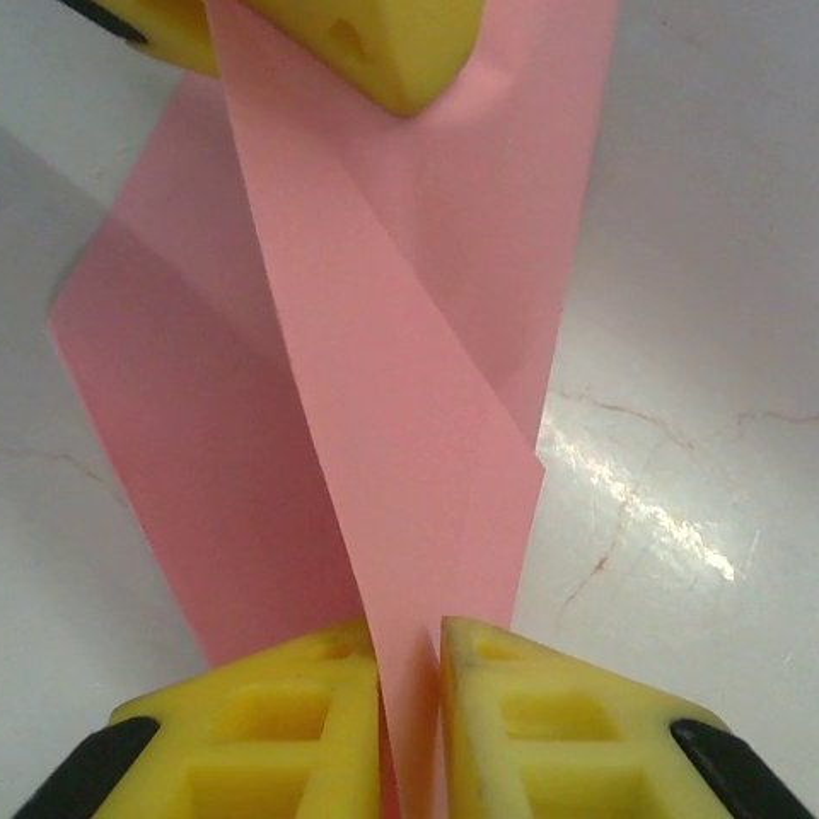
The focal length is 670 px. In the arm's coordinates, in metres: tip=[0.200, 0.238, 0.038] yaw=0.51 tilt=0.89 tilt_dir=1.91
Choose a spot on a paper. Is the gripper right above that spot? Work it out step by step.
Paper: pixel (396, 427)
Going straight down, the gripper lands at: (419, 649)
Gap right in the image ≈ 0.000 m
Gap up in the image ≈ 0.043 m
Image right, in the arm's axes = (cos(yaw), sin(yaw)) = (cos(0.51), sin(0.51)) = (0.873, 0.488)
Image up, in the arm's axes = (-sin(yaw), cos(yaw)) = (-0.488, 0.873)
Move = gap right × image right + gap up × image up = 0.000 × (0.873, 0.488) + 0.043 × (-0.488, 0.873) = (-0.021, 0.038) m
Target = tip + move = (0.200, 0.238) + (-0.021, 0.038) = (0.179, 0.276) m
Length of the move = √((-0.021)² + 0.038²) = 0.043 m
Lined up (within 0.02 m)? 0.043 ≥ 0.02, so no
